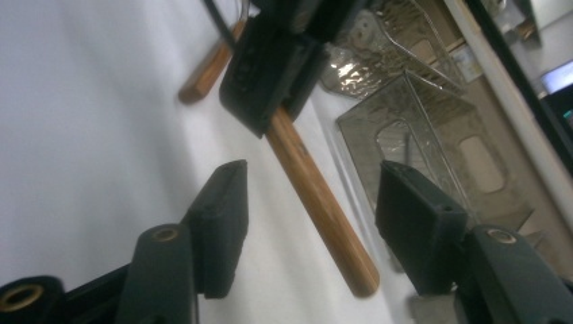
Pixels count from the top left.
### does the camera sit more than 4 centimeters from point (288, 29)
Yep

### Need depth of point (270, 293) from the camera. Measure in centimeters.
15.8

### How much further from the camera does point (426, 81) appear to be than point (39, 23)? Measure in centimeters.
13.2

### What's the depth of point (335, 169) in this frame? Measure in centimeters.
24.9

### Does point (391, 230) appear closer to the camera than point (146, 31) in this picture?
Yep

